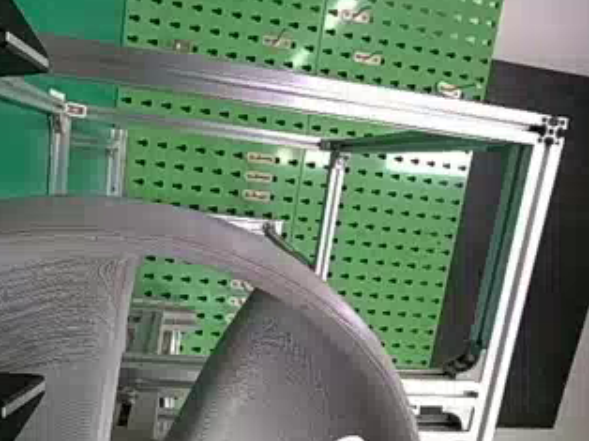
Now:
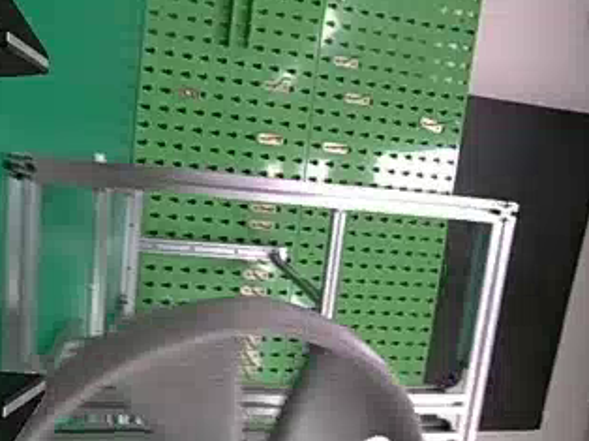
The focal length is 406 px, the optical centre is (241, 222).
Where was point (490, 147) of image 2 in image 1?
hidden
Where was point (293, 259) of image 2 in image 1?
[289, 235]
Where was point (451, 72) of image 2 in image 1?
[474, 30]
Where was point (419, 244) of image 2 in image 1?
[429, 223]
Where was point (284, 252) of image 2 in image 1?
[279, 226]
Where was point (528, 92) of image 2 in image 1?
[559, 59]
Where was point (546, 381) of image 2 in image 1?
[562, 378]
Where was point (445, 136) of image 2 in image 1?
hidden
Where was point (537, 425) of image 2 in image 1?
[551, 423]
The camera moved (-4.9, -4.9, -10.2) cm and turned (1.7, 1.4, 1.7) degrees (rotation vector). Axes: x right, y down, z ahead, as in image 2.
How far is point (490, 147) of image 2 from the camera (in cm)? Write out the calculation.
Match in image 1: hidden, so can't triangulate
Depth by eye ≈ 134.2 cm
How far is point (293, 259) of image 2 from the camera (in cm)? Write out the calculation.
Match in image 1: (289, 235)
Lens distortion: small
With the camera's turn undone = (289, 235) rotated by (-1.7, -1.4, -1.7) degrees = (280, 246)
Disparity in x = 280 - 293 = -13 px
Pixels from centre = 280 - 241 = 39 px
Depth = (focal length · move right - pixels from centre · move ahead) / disparity = (406 · (-4.9) - 39 · (-10.2)) / (-13) = (-1989.4 - (-397.8)) / (-13) = -1591.6 / (-13) = 122.4 cm
